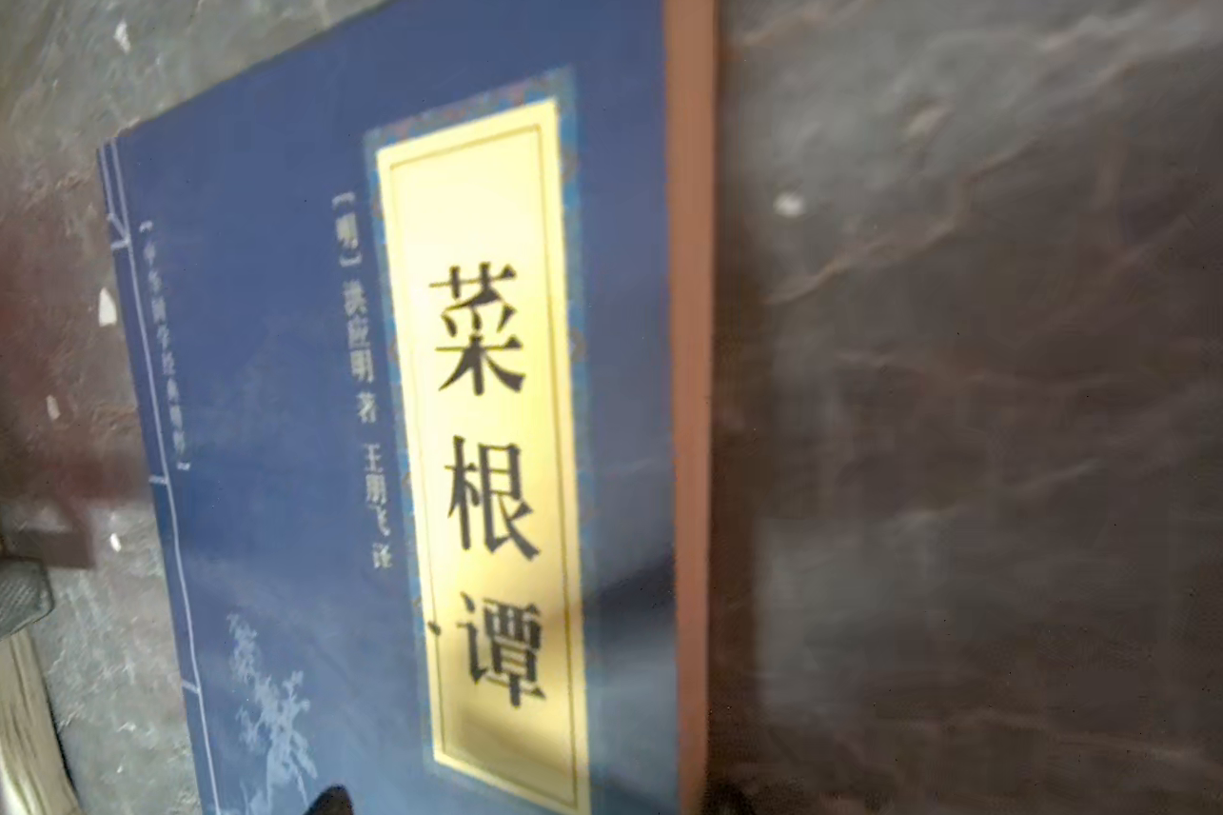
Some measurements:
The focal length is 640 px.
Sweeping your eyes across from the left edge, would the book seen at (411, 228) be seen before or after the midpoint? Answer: before
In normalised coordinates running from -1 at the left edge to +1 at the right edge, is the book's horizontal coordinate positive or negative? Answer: negative
